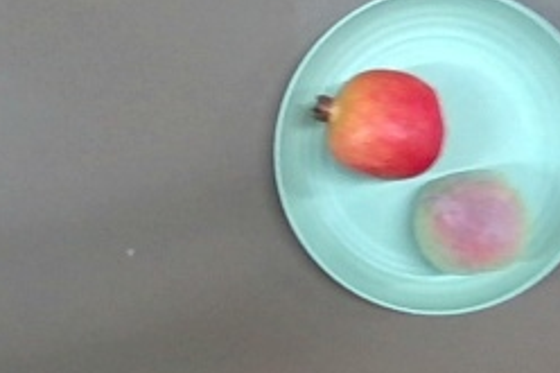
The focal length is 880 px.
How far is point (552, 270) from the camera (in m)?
0.634
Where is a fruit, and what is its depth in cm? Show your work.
Position in the image: (387, 120)
Opposite edges: (326, 124), (443, 124)
Span in pixels = 443 - 326 = 117 px
Actual span ≈ 7.7 cm
Distance from the camera = focal length × actual span / span in pixels = 880 × 7.7 / 117 = 57.9 cm
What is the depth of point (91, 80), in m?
0.623
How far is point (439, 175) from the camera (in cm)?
62.2
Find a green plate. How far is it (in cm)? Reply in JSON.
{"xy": [511, 84], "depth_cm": 60.8}
